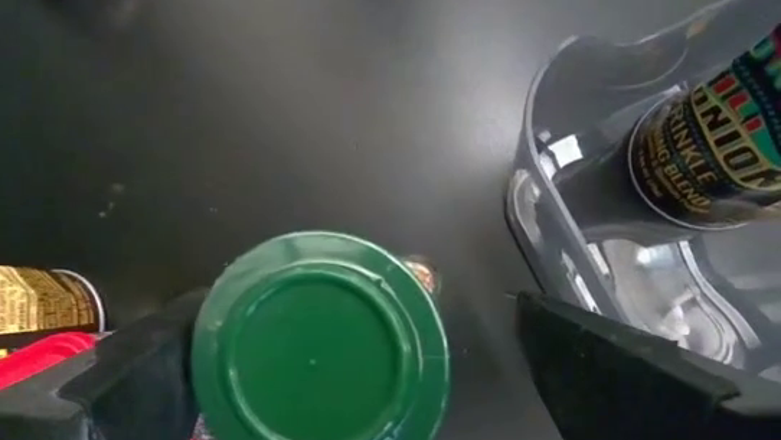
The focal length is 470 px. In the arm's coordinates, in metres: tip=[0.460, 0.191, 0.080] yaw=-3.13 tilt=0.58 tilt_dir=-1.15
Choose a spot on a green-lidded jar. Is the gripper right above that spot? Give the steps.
Green-lidded jar: pixel (320, 355)
Going straight down, the gripper lands at: (369, 306)
Gap right in the image ≈ -0.003 m
Gap up in the image ≈ -0.009 m
Image right, in the arm's axes = (cos(yaw), sin(yaw)) = (cos(-3.13), sin(-3.13)) = (-1.000, -0.012)
Image up, in the arm's axes = (-sin(yaw), cos(yaw)) = (0.012, -1.000)
Move = gap right × image right + gap up × image up = -0.003 × (-1.000, -0.012) + (-0.009) × (0.012, -1.000) = (0.003, 0.009) m
Target = tip + move = (0.460, 0.191) + (0.003, 0.009) = (0.463, 0.200) m
Distance to move = √(0.003² + 0.009²) = 0.009 m
Lined up (within 0.02 m)? 0.009 < 0.02, so yes
